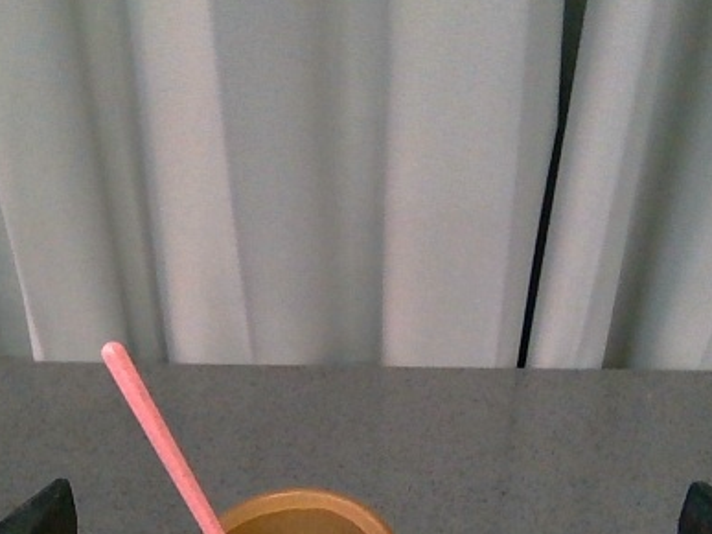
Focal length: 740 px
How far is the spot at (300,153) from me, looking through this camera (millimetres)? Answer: 569
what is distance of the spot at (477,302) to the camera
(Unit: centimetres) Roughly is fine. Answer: 62
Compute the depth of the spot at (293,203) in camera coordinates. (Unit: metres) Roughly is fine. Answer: 0.58
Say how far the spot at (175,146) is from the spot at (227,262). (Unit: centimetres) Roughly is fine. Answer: 10
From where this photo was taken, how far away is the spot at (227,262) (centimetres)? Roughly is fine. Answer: 59
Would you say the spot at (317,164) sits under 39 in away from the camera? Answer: yes
